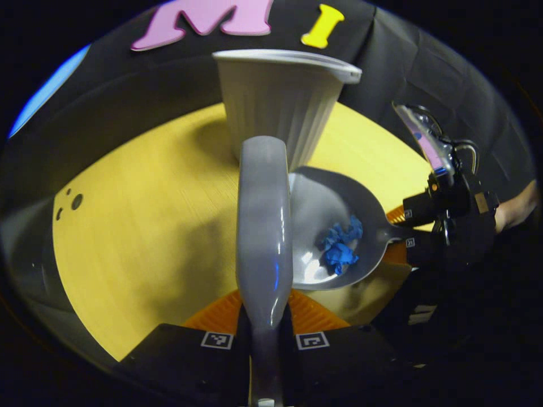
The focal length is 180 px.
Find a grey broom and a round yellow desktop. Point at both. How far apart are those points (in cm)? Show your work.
Grey broom: at (263, 226), depth ≈ 11.2 cm
Round yellow desktop: at (142, 226), depth ≈ 27.5 cm
Offset across the image ≈ 22.6 cm
Depth offset = 27.5 − 11.2 = 16.3 cm
Total distance = √(offset across the image² + depth offset²) = √(22.6² + 16.3²) = 27.9 cm
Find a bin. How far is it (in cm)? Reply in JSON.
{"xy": [278, 102], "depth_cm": 18.3}
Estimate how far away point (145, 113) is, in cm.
34.2
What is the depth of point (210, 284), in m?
0.235
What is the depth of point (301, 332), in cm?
7.4
